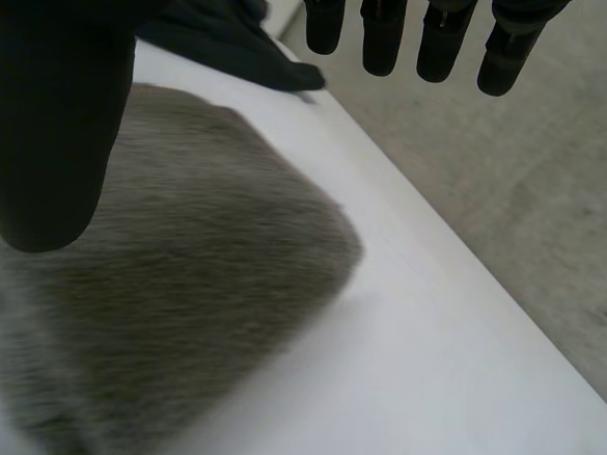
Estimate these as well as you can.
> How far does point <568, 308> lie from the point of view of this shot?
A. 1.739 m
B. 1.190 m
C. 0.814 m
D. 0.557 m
D.
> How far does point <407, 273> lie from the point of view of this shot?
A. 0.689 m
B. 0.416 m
B.
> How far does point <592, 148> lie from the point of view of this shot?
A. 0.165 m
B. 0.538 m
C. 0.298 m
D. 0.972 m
B.
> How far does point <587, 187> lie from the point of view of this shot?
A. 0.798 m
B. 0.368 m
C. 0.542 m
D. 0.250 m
C.
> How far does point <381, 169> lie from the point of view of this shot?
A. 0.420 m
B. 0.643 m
B.
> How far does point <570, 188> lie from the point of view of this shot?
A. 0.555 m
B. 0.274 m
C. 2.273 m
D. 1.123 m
A.
